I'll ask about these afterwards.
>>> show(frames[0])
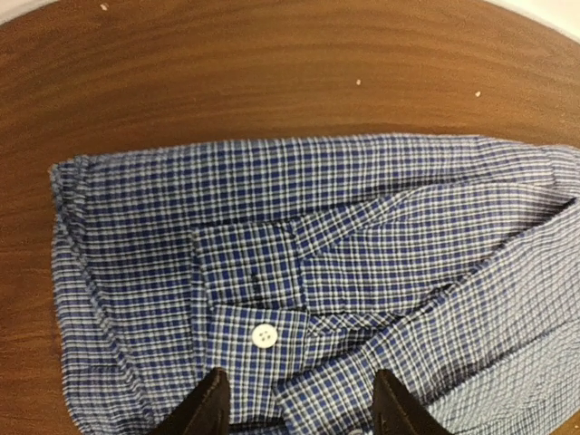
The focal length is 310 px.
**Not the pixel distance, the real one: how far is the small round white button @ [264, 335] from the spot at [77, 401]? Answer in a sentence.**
Measured point to point, the small round white button @ [264, 335] and the spot at [77, 401] are 0.127 m apart.

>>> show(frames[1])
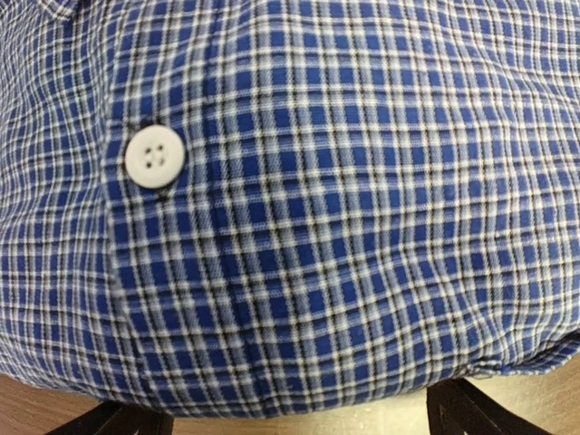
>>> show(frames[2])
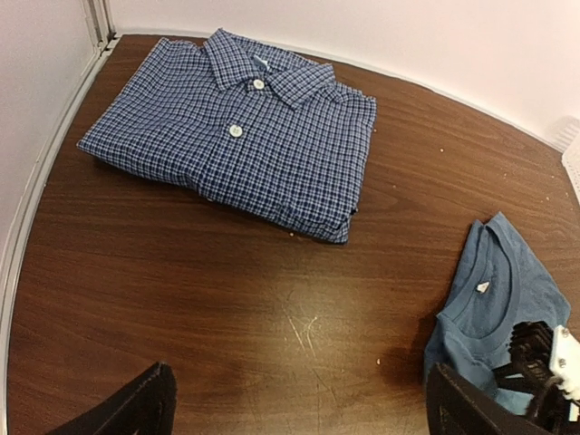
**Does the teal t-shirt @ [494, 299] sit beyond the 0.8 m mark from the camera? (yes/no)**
no

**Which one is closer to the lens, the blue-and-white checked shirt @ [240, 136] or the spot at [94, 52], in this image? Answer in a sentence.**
Of the blue-and-white checked shirt @ [240, 136] and the spot at [94, 52], the shallower in depth is the blue-and-white checked shirt @ [240, 136].

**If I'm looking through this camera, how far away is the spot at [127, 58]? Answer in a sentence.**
The spot at [127, 58] appears at a camera distance of 0.334 m.

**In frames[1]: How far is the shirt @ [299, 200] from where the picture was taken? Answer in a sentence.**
Along the camera's viewing axis, the shirt @ [299, 200] is 0.067 m out.

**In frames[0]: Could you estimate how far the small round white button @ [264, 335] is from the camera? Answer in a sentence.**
The z-distance from the camera to the small round white button @ [264, 335] is 0.147 m.

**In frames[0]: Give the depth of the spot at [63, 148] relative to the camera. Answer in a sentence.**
Measured from the camera, the spot at [63, 148] is 0.151 m away.

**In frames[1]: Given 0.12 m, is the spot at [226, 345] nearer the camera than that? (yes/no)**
yes

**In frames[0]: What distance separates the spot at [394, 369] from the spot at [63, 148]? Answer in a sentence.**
As the crow flies, the spot at [394, 369] to the spot at [63, 148] is 0.244 m.

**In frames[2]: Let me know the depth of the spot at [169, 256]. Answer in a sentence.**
The range from the camera to the spot at [169, 256] is 0.263 m.

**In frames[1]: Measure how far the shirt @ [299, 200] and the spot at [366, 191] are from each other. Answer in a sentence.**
The distance from the shirt @ [299, 200] to the spot at [366, 191] is 0.017 m.

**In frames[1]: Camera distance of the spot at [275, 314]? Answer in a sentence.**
The spot at [275, 314] appears at a camera distance of 0.067 m.

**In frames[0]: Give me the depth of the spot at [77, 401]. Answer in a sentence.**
The camera sees the spot at [77, 401] at a depth of 0.130 m.

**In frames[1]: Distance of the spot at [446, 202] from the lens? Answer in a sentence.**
From the lens, the spot at [446, 202] is about 0.074 m away.

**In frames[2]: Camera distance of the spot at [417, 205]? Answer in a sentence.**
Relative to the camera, the spot at [417, 205] sits at a depth of 0.352 m.

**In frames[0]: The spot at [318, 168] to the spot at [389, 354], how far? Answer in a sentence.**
The segment joining the spot at [318, 168] and the spot at [389, 354] has a length of 0.112 m.

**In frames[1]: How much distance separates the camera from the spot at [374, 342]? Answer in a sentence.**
Measured from the camera, the spot at [374, 342] is 0.068 m away.

